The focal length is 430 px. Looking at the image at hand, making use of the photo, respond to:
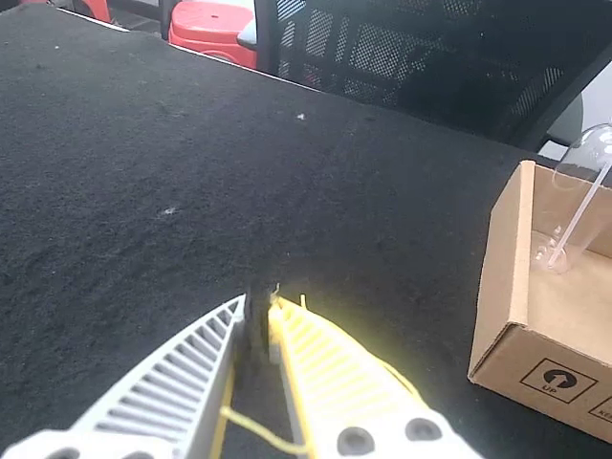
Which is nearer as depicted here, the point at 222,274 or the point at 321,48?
the point at 222,274

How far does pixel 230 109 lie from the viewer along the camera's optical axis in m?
0.40

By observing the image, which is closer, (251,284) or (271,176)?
(251,284)

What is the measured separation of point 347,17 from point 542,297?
46.1 cm

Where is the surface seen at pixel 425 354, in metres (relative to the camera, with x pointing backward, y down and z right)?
(-0.241, 0.072, 0.071)

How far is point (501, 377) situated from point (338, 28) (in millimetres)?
525

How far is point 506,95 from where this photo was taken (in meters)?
0.57

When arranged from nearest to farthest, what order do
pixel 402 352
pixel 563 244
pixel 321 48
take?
pixel 402 352 → pixel 563 244 → pixel 321 48

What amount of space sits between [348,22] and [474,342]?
1.616 feet

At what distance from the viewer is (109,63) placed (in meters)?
0.42

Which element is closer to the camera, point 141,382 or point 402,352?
point 141,382

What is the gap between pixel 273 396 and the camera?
214 millimetres

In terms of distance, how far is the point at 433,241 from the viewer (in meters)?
0.31

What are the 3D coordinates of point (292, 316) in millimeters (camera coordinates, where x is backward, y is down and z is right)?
(-121, 26, -1)

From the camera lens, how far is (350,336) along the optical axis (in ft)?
0.80

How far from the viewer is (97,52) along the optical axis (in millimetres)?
438

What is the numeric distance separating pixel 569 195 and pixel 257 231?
8.01 inches

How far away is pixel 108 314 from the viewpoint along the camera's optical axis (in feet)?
0.77

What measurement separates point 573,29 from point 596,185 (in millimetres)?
344

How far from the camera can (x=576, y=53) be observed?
0.51 m

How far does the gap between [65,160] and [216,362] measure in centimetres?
27.9

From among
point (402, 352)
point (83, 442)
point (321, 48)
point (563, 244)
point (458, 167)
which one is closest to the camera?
point (83, 442)

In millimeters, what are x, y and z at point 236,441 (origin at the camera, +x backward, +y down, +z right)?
(-197, 98, -27)
